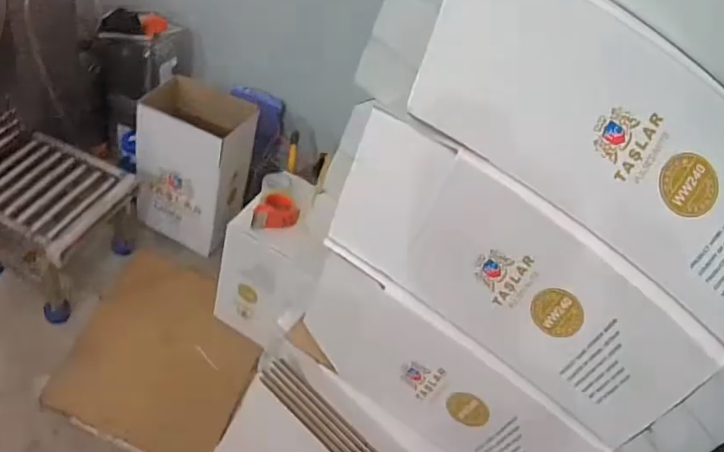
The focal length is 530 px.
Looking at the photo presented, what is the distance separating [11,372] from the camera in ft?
4.570

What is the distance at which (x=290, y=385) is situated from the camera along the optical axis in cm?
100.0

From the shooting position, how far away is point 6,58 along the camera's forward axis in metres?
1.475

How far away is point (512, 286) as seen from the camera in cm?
71.8

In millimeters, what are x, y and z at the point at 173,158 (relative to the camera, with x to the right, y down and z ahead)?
(-631, -242, 1735)

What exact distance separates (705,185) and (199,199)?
5.322 feet

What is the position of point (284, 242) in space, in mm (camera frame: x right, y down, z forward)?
(-223, 47, 1525)

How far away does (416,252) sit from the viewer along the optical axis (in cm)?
77.7

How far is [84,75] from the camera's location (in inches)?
73.75

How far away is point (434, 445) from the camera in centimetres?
88.2

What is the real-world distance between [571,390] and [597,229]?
0.257 metres

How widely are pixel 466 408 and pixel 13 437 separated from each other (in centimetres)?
137.7

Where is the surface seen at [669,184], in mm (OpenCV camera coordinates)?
(378, -65, 567)

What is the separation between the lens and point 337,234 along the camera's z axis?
0.822 meters

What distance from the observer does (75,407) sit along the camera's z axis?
141.5cm
